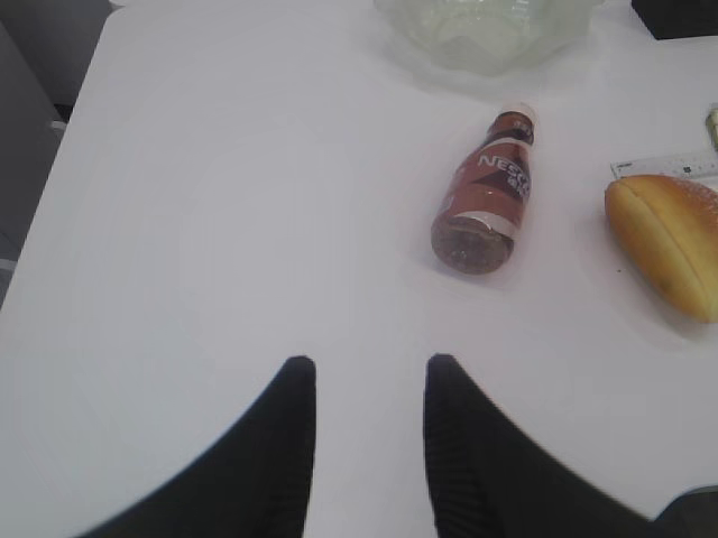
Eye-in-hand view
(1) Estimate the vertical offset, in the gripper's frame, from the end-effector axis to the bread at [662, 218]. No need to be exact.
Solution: You'd move 4 cm down.
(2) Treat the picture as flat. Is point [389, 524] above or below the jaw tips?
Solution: Point [389, 524] appears below the jaw tips in the picture.
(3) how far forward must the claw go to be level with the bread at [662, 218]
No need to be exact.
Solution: About 25 cm along the axis.
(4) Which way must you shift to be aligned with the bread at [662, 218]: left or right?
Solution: Confirmed: right.
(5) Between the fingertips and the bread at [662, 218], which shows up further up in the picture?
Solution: In the picture, the bread at [662, 218] appears further up.
